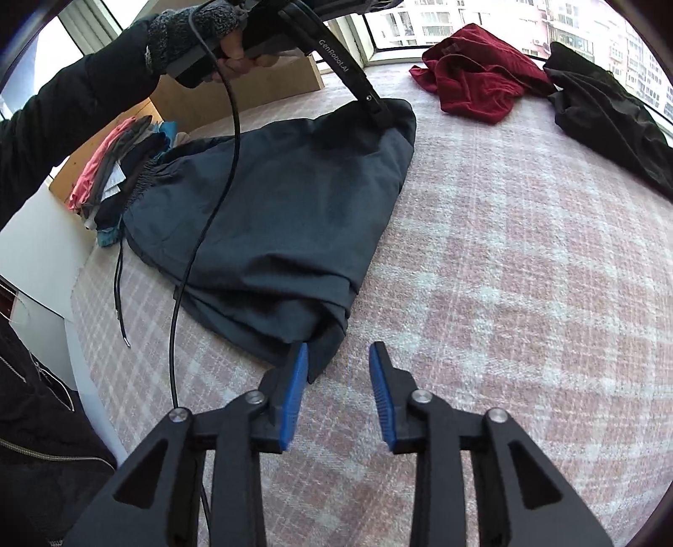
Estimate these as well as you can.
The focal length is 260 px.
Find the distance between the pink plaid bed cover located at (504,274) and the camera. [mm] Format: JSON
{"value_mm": 138}

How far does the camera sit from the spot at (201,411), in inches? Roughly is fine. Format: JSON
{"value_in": 6}

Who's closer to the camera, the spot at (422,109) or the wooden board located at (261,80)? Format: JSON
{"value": "spot at (422,109)"}

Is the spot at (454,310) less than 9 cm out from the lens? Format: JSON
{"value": false}

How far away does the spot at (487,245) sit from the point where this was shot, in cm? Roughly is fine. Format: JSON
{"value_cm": 15}

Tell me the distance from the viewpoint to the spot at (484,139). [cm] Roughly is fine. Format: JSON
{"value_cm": 19}

